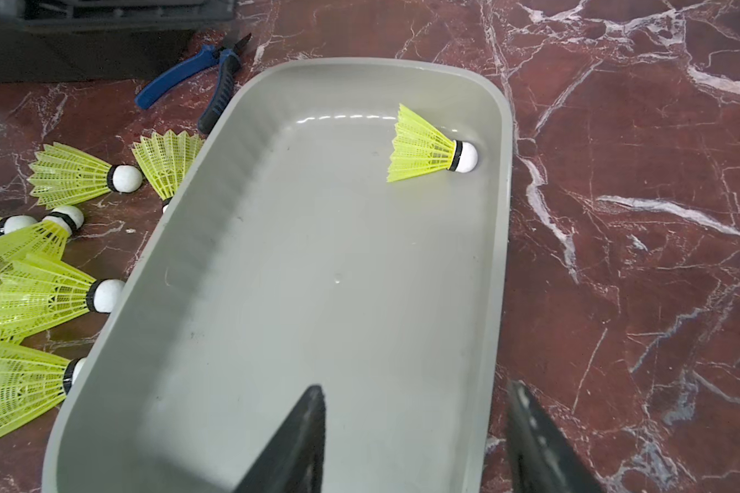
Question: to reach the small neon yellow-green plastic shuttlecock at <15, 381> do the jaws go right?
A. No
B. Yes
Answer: A.

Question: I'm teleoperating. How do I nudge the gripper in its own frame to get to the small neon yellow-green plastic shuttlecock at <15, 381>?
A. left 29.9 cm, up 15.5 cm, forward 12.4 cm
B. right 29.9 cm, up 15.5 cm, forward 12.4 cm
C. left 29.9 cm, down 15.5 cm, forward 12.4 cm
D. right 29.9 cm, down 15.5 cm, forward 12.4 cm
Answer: C.

